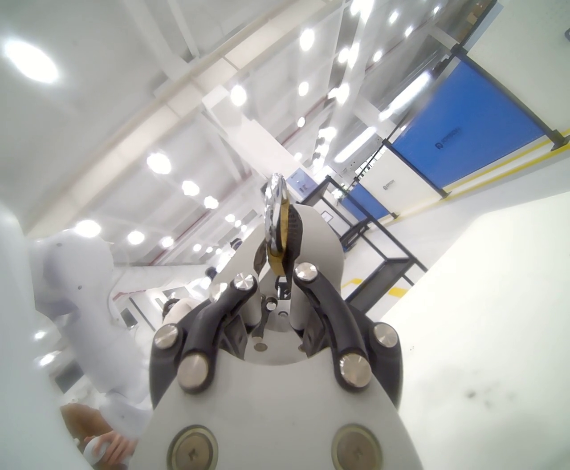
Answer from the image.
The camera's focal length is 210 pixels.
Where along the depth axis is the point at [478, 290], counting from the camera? approx. 0.36 meters
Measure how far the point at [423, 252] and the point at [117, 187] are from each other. approx. 4.71 meters
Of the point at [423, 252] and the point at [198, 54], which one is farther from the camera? the point at [198, 54]
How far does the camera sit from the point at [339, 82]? approx. 5.55 meters
